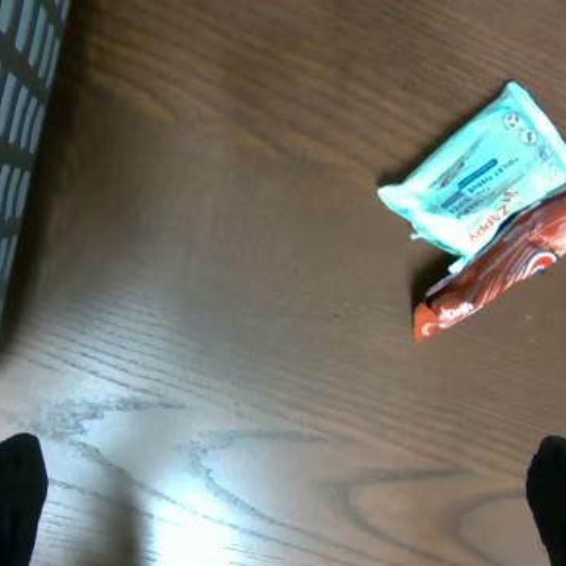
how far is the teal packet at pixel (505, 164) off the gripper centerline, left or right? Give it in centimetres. Looks like 14.8 cm to the right.
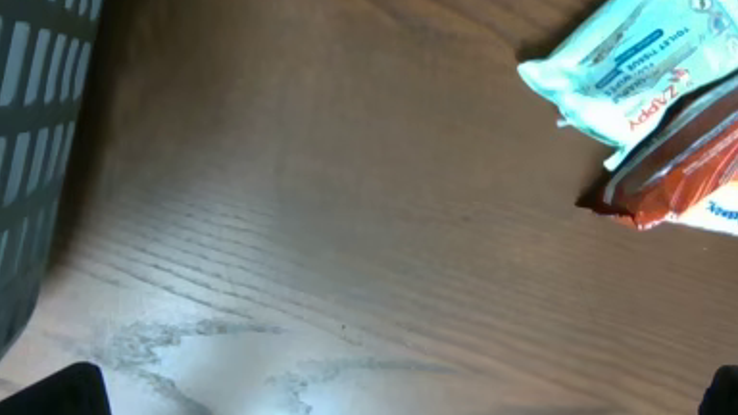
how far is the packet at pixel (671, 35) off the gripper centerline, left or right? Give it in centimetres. Looks like 14.8 cm to the right.
